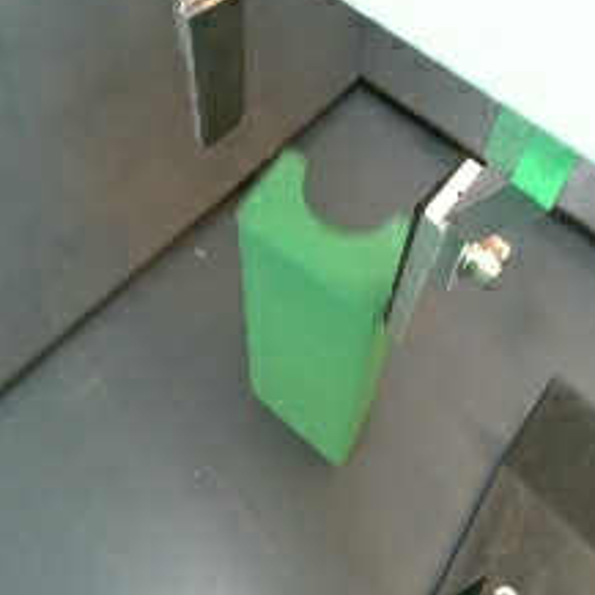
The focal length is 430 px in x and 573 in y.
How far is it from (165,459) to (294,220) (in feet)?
0.402

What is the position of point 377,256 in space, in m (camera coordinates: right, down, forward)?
(0.027, -0.011, 0.151)

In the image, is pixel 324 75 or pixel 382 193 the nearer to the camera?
pixel 382 193

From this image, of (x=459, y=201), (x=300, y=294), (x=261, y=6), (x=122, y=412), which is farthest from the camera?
(x=261, y=6)

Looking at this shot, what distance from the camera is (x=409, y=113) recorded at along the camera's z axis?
34.7cm

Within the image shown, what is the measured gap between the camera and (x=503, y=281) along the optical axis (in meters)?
0.279

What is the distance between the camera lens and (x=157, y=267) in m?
0.274

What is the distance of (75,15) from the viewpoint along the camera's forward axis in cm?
23.6

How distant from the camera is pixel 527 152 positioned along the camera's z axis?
0.091 m

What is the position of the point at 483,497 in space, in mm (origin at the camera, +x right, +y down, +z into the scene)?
(90, 72, 211)

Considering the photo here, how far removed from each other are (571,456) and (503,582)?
0.054 meters

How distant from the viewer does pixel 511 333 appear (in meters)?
0.261

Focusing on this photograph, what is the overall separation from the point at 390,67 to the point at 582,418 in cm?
24.1

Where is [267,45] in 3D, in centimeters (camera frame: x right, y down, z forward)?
(-2.2, -13.7, 30.8)

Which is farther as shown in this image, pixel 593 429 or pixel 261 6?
pixel 261 6

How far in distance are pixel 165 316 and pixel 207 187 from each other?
73mm

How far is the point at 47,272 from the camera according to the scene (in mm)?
234

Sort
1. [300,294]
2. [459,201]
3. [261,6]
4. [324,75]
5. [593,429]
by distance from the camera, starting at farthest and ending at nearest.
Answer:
[324,75] > [261,6] > [593,429] > [300,294] > [459,201]

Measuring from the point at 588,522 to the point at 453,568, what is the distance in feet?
0.211

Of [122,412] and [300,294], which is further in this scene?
[122,412]

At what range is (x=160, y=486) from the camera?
8.33 inches

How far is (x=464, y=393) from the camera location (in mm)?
242

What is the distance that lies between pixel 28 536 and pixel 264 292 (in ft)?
0.482
